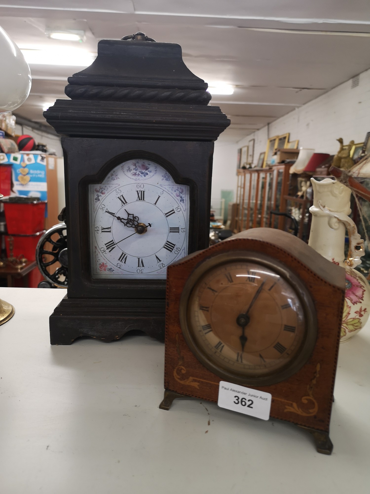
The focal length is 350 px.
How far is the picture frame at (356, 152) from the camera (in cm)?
365.2
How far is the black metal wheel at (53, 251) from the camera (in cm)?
101.9
